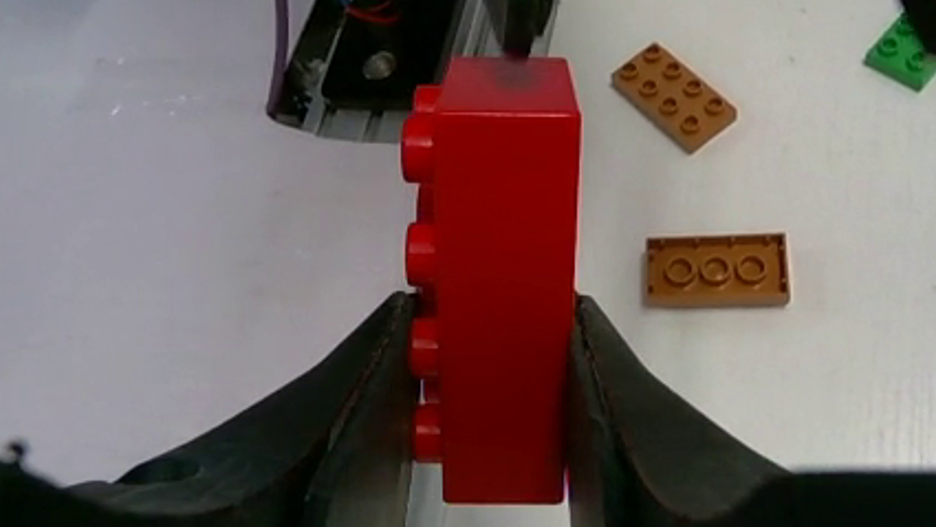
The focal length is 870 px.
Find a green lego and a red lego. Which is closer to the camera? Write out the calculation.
Green lego: at (899, 58), depth ≈ 43.0 cm
Red lego: at (490, 140), depth ≈ 11.3 cm
Depths: 11.3 < 43.0
Answer: red lego
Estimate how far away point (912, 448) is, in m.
0.349
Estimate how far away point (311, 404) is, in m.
0.095
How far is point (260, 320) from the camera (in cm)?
44.4
